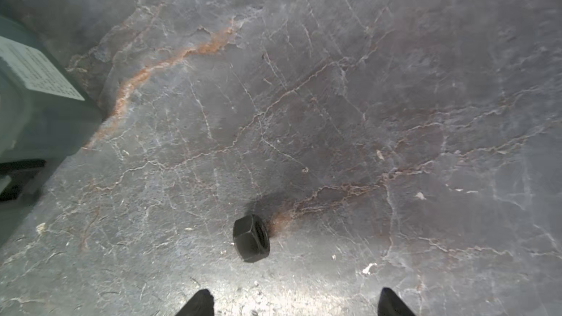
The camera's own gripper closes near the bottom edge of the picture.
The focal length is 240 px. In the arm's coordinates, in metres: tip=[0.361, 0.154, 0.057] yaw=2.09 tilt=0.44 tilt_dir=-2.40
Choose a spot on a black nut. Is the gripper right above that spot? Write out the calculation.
Black nut: pixel (251, 238)
Where the gripper would land: (300, 259)
Error right in the image ≈ -0.023 m
Error up in the image ≈ 0.016 m
Image right, in the arm's axes = (cos(yaw), sin(yaw)) = (cos(2.09), sin(2.09)) = (-0.496, 0.868)
Image up, in the arm's axes = (-sin(yaw), cos(yaw)) = (-0.868, -0.496)
Move = error right × image right + error up × image up = -0.023 × (-0.496, 0.868) + 0.016 × (-0.868, -0.496) = (-0.002, -0.028) m
Target = tip + move = (0.361, 0.154) + (-0.002, -0.028) = (0.359, 0.126) m
Length of the move = √((-0.002)² + (-0.028)²) = 0.028 m
Lined up (within 0.02 m)? 0.028 ≥ 0.02, so no
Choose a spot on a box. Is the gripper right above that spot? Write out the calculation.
Box: pixel (11, 111)
Where the gripper would land: (300, 259)
Error right in the image ≈ -0.112 m
Error up in the image ≈ 0.071 m
Image right, in the arm's axes = (cos(yaw), sin(yaw)) = (cos(2.09), sin(2.09)) = (-0.496, 0.868)
Image up, in the arm's axes = (-sin(yaw), cos(yaw)) = (-0.868, -0.496)
Move = error right × image right + error up × image up = -0.112 × (-0.496, 0.868) + 0.071 × (-0.868, -0.496) = (-0.006, -0.132) m
Target = tip + move = (0.361, 0.154) + (-0.006, -0.132) = (0.355, 0.022) m
Length of the move = √((-0.006)² + (-0.132)²) = 0.132 m
Lined up (within 0.02 m)? 0.132 ≥ 0.02, so no
